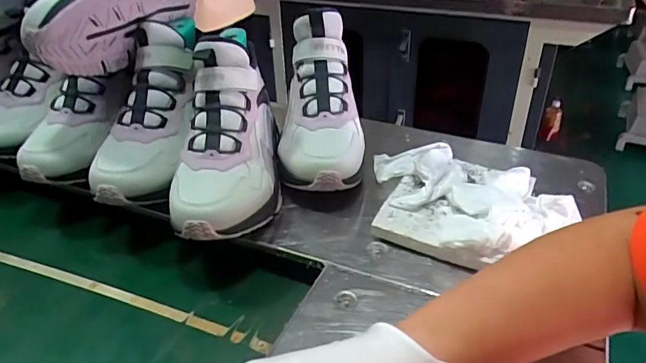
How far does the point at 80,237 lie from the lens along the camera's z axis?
1.783ft

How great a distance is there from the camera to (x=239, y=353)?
16.19 inches

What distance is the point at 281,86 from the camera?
6.604 feet

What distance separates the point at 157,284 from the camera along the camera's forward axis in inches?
18.80

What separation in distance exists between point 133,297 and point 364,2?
1.33 metres

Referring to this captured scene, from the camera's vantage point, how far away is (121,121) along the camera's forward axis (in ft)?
1.75

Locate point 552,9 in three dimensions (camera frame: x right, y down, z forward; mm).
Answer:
(630, -473, 1330)

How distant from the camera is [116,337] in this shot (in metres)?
0.43

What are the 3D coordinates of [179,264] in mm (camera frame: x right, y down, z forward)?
(-146, 85, 497)

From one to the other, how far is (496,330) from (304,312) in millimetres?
187

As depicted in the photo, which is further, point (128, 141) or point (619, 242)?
point (128, 141)

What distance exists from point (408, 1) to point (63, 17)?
4.030 ft

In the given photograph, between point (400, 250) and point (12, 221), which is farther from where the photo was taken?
point (12, 221)

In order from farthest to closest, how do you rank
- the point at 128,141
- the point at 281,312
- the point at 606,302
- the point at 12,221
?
the point at 12,221, the point at 128,141, the point at 281,312, the point at 606,302

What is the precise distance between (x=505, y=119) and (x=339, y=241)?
150.8cm

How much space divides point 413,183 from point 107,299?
1.079ft

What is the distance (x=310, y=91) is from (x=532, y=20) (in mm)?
1158

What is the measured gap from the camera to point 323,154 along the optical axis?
501 millimetres

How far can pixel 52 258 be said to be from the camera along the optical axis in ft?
1.69

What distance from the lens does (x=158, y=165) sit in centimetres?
51.2

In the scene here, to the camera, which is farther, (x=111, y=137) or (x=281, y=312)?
(x=111, y=137)

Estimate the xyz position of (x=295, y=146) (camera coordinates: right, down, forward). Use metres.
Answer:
(-0.030, -0.037, 0.523)

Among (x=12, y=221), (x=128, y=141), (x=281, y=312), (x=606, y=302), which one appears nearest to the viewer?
(x=606, y=302)
